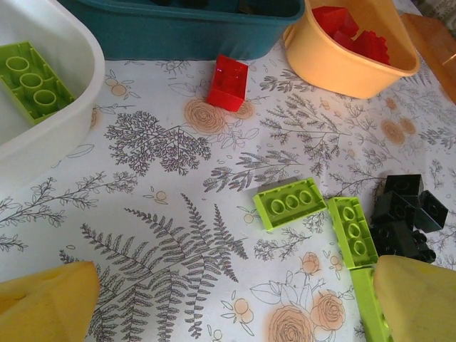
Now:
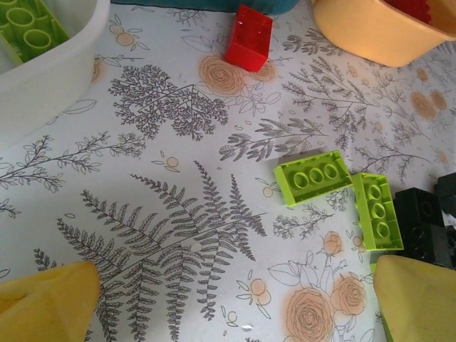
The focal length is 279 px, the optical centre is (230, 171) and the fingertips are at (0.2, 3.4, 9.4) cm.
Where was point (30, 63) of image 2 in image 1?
[42, 124]
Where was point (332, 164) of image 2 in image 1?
[307, 190]
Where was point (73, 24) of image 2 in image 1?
[73, 82]
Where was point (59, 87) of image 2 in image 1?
[63, 139]
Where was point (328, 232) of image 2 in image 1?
[306, 253]
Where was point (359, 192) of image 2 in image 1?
[334, 215]
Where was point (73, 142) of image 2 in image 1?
[73, 182]
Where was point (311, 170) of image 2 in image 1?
[287, 196]
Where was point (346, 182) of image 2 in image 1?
[320, 206]
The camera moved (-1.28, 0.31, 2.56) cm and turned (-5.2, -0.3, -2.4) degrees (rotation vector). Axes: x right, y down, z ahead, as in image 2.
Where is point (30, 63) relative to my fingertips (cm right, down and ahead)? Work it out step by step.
In image 1: (42, 124)
Lens distortion: small
Without the rotation = (42, 124) rotated by (5.2, 0.3, 2.4) degrees = (43, 90)
Shift in y = 90 - 63 = 27 px
Pixels from centre = 90 - 171 = -81 px
Depth = (focal length * move down - pixels from centre * move ahead) / shift = (279 * 0.31 - (-81) * 2.56) / 27 = (86.49 - (-207.36)) / 27 = 293.85 / 27 = 10.9 cm
Right of the camera = (x - centre x) * depth / focal length = (30 - 230) * 10.9 / 279 = -7.8 cm
Down from the camera = (y - centre y) * depth / focal length = (63 - 171) * 10.9 / 279 = -4.2 cm
From the fingertips = (right, down, depth) - fingertips = (-7.8, -4.2, 10.9) - (0.2, 3.4, 9.4) = (-8.0, -7.6, 1.5) cm
Between the fingers? no
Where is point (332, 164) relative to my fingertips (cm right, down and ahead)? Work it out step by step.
In image 1: (307, 190)
Lens distortion: small
Without the rotation = (307, 190) rotated by (5.2, 0.3, 2.4) degrees = (308, 168)
Shift in x = 308 - 332 = -24 px
Pixels from centre = 308 - 230 = 78 px
Depth = (focal length * move right - pixels from centre * move ahead) / shift = (279 * (-1.28) - 78 * 2.56) / (-24) = (-357.12 - 199.68) / (-24) = -556.8 / (-24) = 23.2 cm
Right of the camera = (x - centre x) * depth / focal length = (332 - 230) * 23.2 / 279 = 8.5 cm
Down from the camera = (y - centre y) * depth / focal length = (164 - 171) * 23.2 / 279 = -0.6 cm
From the fingertips = (right, down, depth) - fingertips = (8.5, -0.6, 23.2) - (0.2, 3.4, 9.4) = (8.3, -4.0, 13.8) cm
Between the fingers? no
